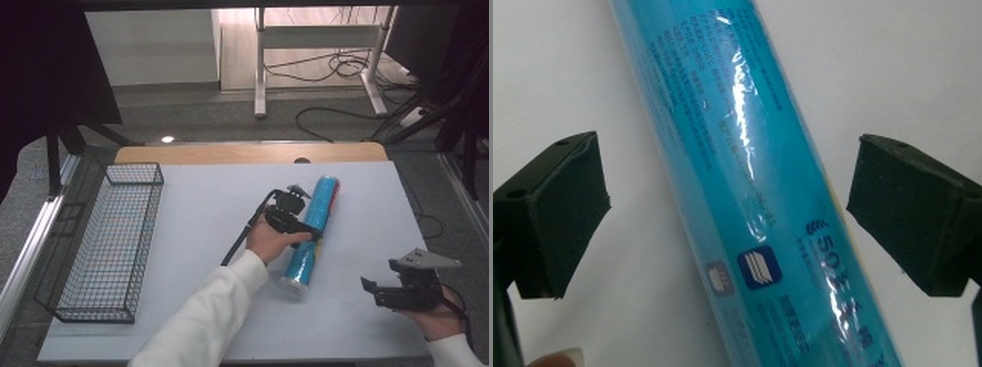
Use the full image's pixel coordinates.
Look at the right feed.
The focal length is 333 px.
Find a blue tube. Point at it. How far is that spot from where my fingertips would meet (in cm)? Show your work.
Where the fingertips would meet: pixel (724, 169), depth ≈ 10.8 cm
Blue tube: pixel (745, 175), depth ≈ 10.5 cm
Ahead = object depth - fingertip depth = 10.5 - 10.8 = -0.3 cm
Right of the fingertips ≈ 0.7 cm
Down from the fingertips ≈ 0.2 cm
Total distance = √(ahead² + right² + down²) = √((-0.3)² + 0.7² + 0.2²) = 0.8 cm
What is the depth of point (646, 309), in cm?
14.1
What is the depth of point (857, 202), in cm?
10.3
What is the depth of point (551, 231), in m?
0.075
